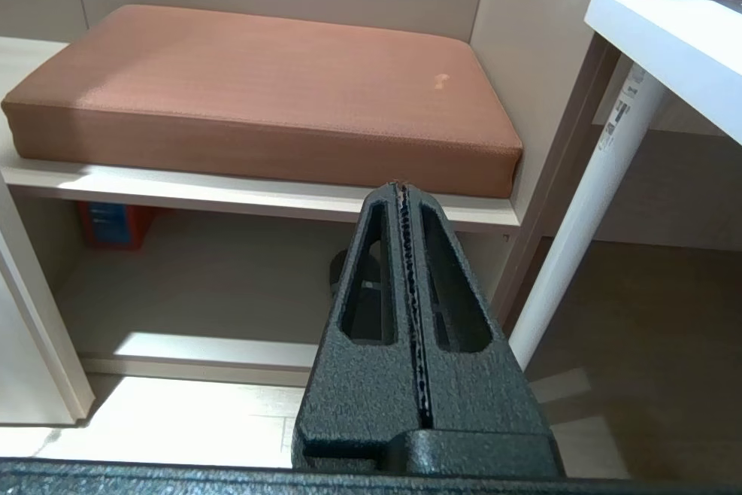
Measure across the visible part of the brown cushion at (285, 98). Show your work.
True span ≈ 64.9 cm
Endpoints: (28, 76), (506, 117)
Span in pixels = √((506 - 28)² + (117 - 76)²) = 480 px
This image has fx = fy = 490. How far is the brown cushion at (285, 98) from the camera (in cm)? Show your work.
Distance = focal length × true span / span in pixels = 490 × 64.9 / 480 = 66.3 cm
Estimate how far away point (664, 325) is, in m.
1.06
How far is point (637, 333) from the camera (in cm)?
103.0
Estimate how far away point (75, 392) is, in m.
0.76
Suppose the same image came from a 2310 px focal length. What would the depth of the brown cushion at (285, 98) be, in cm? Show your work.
Distance = focal length × true span / span in pixels = 2310 × 64.9 / 480 = 312.3 cm
